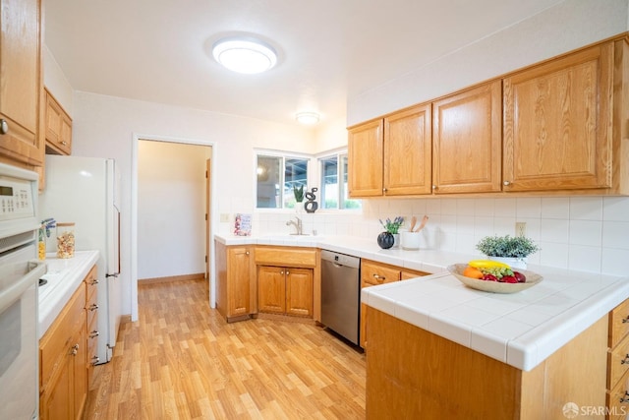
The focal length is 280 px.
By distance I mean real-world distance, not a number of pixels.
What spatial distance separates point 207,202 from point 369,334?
3988 mm

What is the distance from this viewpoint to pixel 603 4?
1413 millimetres

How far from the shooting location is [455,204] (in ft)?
7.70

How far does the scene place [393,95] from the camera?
2.51 meters

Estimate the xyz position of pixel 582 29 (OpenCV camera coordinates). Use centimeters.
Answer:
(140, -95, 148)

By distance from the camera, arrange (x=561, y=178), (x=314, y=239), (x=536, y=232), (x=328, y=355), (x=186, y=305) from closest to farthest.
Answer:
(x=561, y=178), (x=536, y=232), (x=328, y=355), (x=314, y=239), (x=186, y=305)

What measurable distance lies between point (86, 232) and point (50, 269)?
58 centimetres

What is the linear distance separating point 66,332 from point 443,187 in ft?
7.72

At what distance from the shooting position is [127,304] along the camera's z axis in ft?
9.91

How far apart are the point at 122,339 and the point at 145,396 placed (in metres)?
1.03

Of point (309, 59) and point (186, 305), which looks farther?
point (186, 305)

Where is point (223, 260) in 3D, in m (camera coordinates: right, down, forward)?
(-1.01, 0.56, 3.14)

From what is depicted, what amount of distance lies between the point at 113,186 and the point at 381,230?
2.50 metres

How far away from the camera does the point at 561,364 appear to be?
0.94 meters

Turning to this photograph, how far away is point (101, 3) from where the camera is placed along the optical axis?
158 centimetres

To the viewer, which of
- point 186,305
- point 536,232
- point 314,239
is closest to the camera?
point 536,232

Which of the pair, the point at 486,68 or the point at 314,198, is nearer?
the point at 486,68

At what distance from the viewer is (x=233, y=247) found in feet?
9.99

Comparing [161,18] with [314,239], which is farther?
[314,239]

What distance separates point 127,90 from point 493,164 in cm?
329

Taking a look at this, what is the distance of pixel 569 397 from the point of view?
102 cm

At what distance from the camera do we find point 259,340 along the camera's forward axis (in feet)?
8.69

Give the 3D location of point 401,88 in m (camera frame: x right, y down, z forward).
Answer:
(0.75, -1.05, 2.44)
